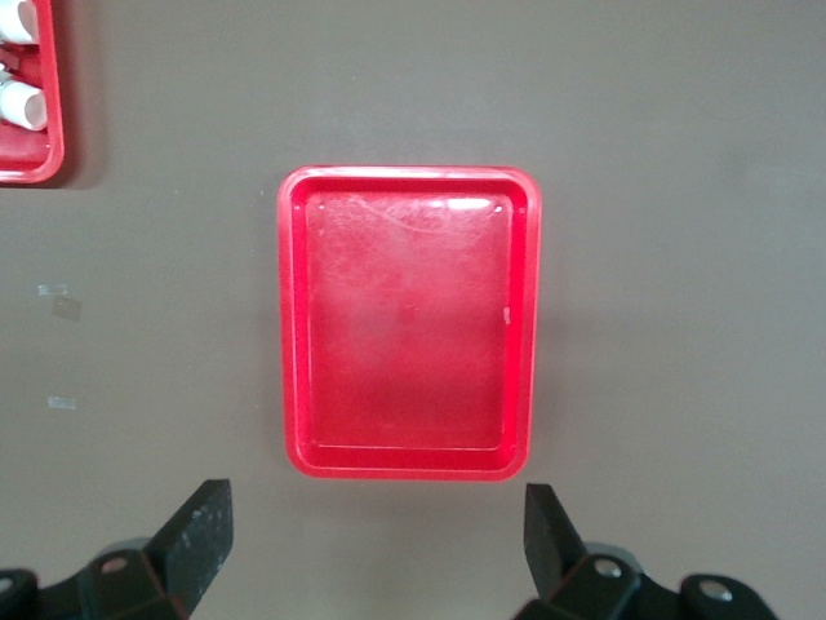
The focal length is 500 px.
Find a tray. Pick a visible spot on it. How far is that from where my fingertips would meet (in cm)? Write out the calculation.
Where the fingertips would meet: at (383, 494), depth: about 16.4 cm
Tray: at (407, 323), depth: about 54.7 cm
Forward = object depth - fingertip depth = 54.7 - 16.4 = 38.3 cm
Right of the fingertips: about 0.1 cm
Down from the fingertips: about -4.7 cm
Total distance = sqrt(forward^2 + right^2 + down^2) = sqrt(38.3^2 + 0.1^2 + (-4.7)^2) = 38.6 cm
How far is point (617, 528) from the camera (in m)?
0.579
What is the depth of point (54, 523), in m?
0.598
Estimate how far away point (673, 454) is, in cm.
56.4
